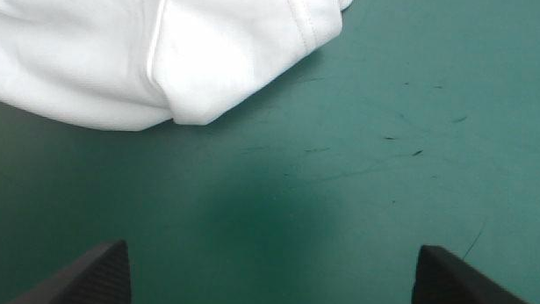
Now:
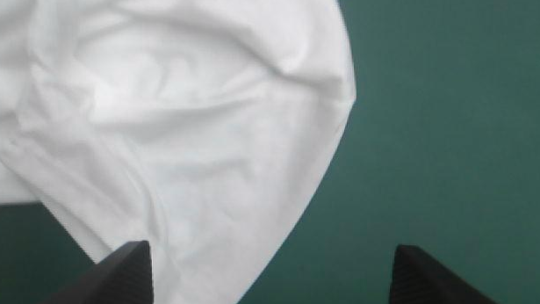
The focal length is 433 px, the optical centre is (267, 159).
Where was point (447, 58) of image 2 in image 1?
out of view
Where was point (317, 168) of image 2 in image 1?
out of view
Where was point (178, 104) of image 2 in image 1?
out of view
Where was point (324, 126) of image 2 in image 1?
out of view
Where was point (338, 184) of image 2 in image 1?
out of view
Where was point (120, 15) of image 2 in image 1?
out of view
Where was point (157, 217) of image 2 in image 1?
out of view
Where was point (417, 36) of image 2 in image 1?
out of view
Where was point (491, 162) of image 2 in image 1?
out of view
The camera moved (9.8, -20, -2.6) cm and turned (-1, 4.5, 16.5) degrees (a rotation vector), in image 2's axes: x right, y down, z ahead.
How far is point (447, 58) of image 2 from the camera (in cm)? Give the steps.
In image 1: out of view, so can't triangulate
Estimated depth ≈ 31.4 cm
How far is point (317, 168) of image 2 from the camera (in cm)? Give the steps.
In image 1: out of view, so can't triangulate
Estimated depth ≈ 30.0 cm
